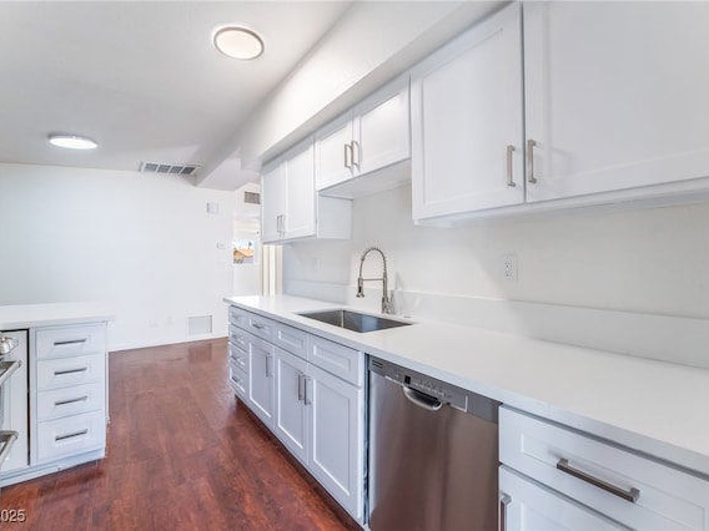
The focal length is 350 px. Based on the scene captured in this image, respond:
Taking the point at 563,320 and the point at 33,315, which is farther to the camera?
the point at 33,315

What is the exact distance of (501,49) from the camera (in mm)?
1218

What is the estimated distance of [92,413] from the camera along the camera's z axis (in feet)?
6.89

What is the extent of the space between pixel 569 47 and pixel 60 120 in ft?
12.3

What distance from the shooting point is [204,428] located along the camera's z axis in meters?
2.55

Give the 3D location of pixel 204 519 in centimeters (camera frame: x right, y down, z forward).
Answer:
(-71, 119, 165)

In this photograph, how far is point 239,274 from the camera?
7.00 meters

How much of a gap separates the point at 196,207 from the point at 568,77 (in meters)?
5.05

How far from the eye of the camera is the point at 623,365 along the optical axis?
1.10 meters

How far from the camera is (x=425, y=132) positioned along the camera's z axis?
5.00 ft

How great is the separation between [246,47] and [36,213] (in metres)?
4.01

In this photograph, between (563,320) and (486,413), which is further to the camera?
(563,320)

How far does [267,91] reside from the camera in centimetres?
259

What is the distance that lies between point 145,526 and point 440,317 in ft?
5.60

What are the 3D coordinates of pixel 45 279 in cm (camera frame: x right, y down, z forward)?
(-381, 18, 435)

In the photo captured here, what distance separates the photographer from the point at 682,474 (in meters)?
0.66

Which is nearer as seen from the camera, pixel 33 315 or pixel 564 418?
pixel 564 418

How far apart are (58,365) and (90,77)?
185cm

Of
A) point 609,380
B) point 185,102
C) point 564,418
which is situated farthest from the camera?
point 185,102

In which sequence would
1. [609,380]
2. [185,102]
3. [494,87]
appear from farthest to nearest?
[185,102], [494,87], [609,380]

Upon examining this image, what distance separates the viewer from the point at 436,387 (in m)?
1.15

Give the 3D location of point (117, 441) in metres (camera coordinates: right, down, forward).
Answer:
(-1.59, 1.19, 2.37)

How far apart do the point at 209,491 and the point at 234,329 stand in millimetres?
1250
